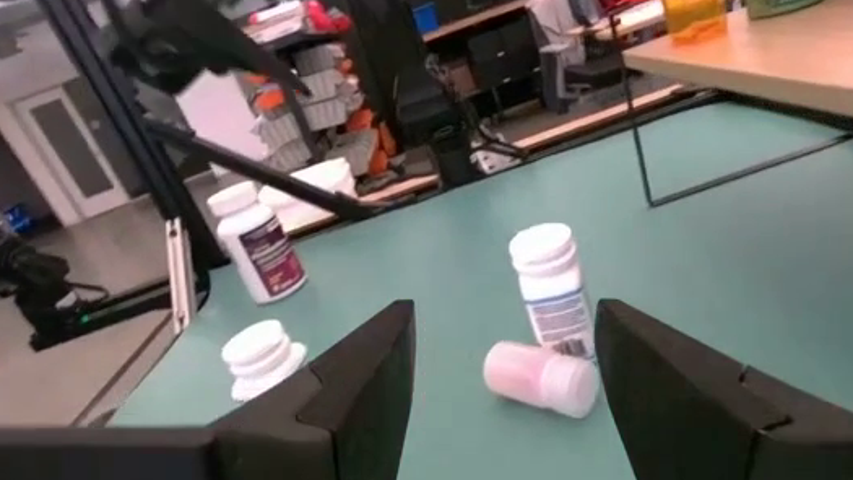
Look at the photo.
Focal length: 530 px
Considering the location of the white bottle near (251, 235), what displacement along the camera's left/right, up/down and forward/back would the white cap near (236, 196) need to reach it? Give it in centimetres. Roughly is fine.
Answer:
Right: 1 centimetre, then down: 4 centimetres, then forward: 0 centimetres
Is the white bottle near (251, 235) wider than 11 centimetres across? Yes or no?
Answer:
No
